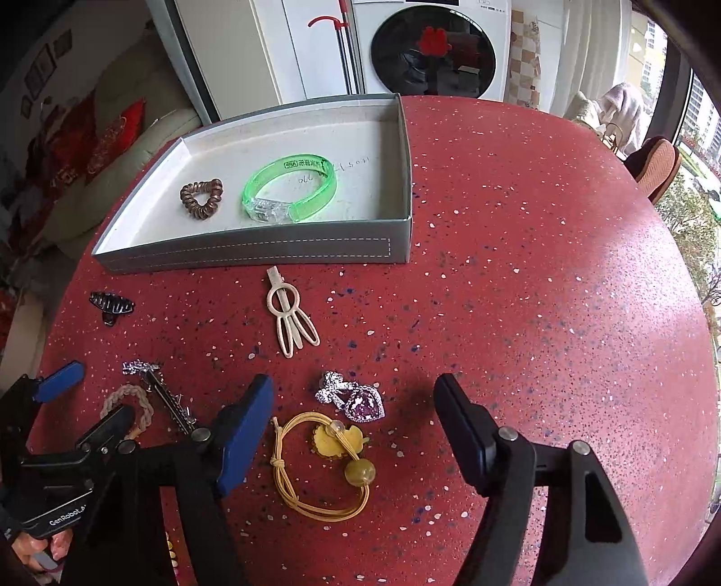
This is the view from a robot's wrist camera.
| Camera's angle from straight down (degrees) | 32 degrees |
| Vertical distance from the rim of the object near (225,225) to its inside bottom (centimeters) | 3 cm |
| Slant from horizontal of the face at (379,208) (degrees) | 0 degrees |
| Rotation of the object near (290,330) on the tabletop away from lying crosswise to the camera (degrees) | 63 degrees |
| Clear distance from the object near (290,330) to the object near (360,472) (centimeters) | 4 cm |
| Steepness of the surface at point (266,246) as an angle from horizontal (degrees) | 89 degrees |
